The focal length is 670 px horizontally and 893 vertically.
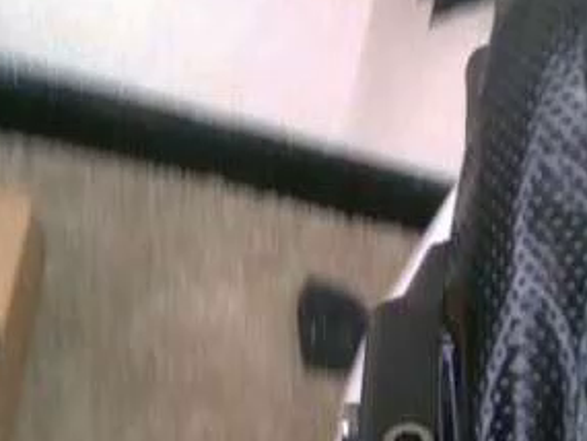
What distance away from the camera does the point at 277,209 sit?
0.54 m

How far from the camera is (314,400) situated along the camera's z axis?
0.47m

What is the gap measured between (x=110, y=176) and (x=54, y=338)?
103 mm

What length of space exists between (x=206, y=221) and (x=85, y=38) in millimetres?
123

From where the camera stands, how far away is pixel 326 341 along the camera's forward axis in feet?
1.63

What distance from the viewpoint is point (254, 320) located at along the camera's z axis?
19.28 inches

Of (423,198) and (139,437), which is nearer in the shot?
(139,437)

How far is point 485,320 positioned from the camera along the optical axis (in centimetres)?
8.4

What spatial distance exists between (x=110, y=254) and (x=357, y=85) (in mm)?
192

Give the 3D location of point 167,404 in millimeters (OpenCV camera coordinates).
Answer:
(-80, 91, 448)

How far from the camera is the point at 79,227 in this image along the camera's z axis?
489mm

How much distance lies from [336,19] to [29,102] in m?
0.21

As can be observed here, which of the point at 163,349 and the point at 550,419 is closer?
the point at 550,419

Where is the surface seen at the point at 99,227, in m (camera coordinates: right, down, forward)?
(-0.131, 0.005, 0.493)

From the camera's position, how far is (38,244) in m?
0.45

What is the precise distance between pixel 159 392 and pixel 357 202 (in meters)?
0.19

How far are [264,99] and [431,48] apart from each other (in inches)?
4.75

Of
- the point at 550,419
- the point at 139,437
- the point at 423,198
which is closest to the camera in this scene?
the point at 550,419

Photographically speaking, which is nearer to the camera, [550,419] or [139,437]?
[550,419]

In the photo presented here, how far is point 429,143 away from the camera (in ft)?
1.66

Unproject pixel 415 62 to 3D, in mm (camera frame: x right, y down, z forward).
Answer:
(85, -82, 462)

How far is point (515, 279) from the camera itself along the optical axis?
0.270 ft

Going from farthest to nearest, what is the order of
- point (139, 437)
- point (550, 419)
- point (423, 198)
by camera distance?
point (423, 198) > point (139, 437) > point (550, 419)
